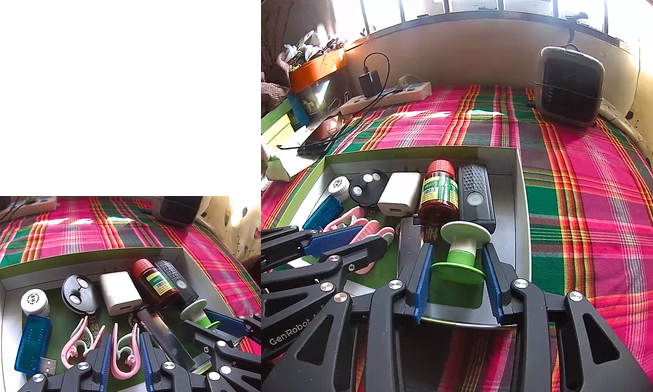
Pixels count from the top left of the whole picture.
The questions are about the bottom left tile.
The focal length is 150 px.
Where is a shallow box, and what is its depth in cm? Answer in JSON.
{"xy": [3, 289], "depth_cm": 13.0}
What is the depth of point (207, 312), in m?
0.141
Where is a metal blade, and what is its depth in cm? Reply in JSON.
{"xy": [164, 340], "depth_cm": 12.9}
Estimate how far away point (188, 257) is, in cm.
18.5
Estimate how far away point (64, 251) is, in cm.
19.4
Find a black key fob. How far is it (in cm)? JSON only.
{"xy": [79, 294], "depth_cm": 13.1}
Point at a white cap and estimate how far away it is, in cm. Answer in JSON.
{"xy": [35, 302], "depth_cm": 11.7}
